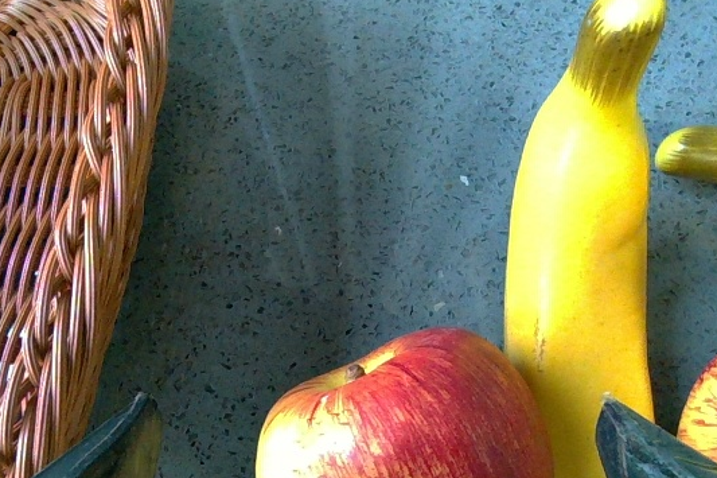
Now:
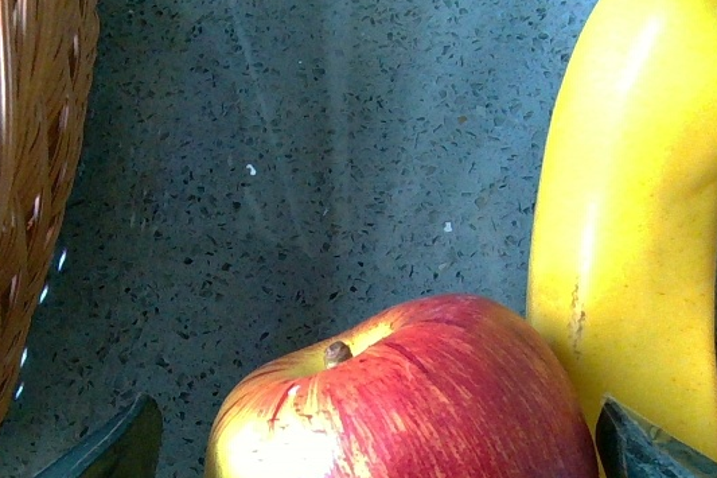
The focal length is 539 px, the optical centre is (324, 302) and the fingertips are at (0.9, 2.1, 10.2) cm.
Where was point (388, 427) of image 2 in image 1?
[393, 419]
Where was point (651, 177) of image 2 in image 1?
[585, 236]
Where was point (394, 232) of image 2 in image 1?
[396, 279]
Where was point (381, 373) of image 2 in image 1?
[387, 383]
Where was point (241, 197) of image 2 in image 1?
[271, 253]
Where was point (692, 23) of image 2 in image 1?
[600, 131]
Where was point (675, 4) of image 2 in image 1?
[587, 119]
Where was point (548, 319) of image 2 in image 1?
[518, 345]
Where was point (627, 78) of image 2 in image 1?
[559, 168]
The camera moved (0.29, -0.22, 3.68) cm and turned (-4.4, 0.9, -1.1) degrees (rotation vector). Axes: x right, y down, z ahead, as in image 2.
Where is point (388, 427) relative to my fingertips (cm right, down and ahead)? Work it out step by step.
In image 1: (393, 419)
Lens distortion: small
Corrected for the turn = (393, 419) rotated by (4.4, -0.9, 1.1) degrees = (382, 377)
Disparity in y = 377 - 427 = -50 px
Pixels from centre = 377 - 302 = 75 px
Depth = (focal length * move down - pixels from centre * move ahead) / disparity = (539 * (-0.22) - 75 * 3.68) / (-50) = (-118.58 - 276) / (-50) = -394.58 / (-50) = 7.9 cm
Right of the camera = (x - centre x) * depth / focal length = (388 - 324) * 7.9 / 539 = 0.9 cm
Down from the camera = (y - centre y) * depth / focal length = (427 - 302) * 7.9 / 539 = 1.8 cm
Offset = (right, down, depth) - fingertips = (0.9, 1.8, 7.9) - (0.9, 2.1, 10.2) = (0.0, -0.3, -2.3) cm
Is that point where the fingertips would close? maybe
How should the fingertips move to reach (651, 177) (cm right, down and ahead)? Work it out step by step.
In image 1: (585, 236)
Lens distortion: small
Corrected for the turn = (585, 236) rotated by (4.4, -0.9, 1.1) degrees = (579, 199)
Disparity in x = 579 - 651 = -72 px
Pixels from centre = 579 - 324 = 255 px
Depth = (focal length * move right - pixels from centre * move ahead) / disparity = (539 * 0.29 - 255 * 3.68) / (-72) = (156.31 - 938.4) / (-72) = -782.09 / (-72) = 10.9 cm
Right of the camera = (x - centre x) * depth / focal length = (651 - 324) * 10.9 / 539 = 6.6 cm
Down from the camera = (y - centre y) * depth / focal length = (177 - 302) * 10.9 / 539 = -2.5 cm
Offset = (right, down, depth) - fingertips = (6.6, -2.5, 10.9) - (0.9, 2.1, 10.2) = (5.7, -4.6, 0.7) cm
Is that point where the fingertips would close? no
